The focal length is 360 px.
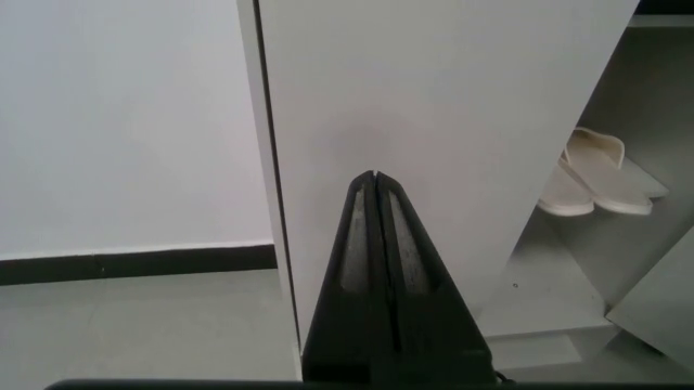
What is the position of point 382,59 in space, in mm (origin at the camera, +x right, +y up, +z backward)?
(23, 87, -218)

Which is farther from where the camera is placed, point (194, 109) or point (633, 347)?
point (633, 347)

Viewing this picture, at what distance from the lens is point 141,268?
0.695 meters

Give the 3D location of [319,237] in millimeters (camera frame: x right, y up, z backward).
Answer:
(-22, -33, -313)

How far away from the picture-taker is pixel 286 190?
10.80 inches

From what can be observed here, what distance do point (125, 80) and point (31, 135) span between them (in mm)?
176

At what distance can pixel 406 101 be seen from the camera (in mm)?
240

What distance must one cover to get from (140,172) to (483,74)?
1.763 feet

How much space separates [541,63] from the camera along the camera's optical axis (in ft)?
0.770

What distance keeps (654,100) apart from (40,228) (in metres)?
0.961

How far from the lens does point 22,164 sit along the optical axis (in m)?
0.541

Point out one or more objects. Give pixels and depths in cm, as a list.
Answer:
- white slippers (602,178): 42.2 cm

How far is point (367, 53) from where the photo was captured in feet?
0.705

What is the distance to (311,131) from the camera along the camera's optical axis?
9.61 inches

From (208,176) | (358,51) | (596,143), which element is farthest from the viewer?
(208,176)

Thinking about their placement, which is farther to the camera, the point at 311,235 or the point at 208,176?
the point at 208,176

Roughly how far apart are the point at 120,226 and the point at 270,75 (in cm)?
56.7

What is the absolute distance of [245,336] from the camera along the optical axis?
0.634 meters
